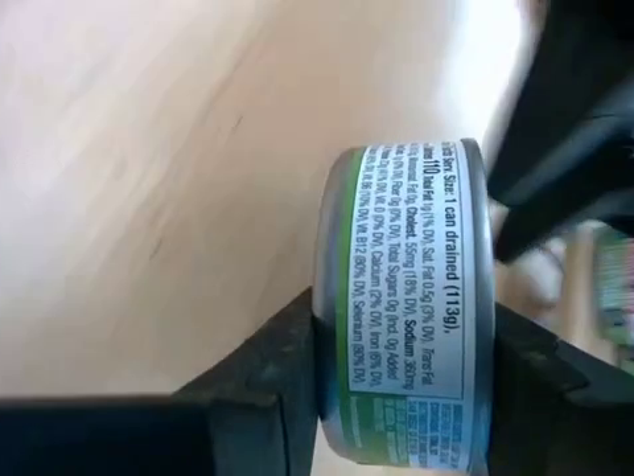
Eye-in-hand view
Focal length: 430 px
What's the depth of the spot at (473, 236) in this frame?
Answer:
8.0cm
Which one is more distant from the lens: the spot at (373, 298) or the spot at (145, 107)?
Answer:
the spot at (145, 107)
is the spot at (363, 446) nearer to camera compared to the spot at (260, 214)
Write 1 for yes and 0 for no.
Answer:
1
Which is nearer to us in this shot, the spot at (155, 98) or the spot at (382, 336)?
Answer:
the spot at (382, 336)
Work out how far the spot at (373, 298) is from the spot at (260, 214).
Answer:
6.5cm
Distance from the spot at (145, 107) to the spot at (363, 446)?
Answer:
9.6cm
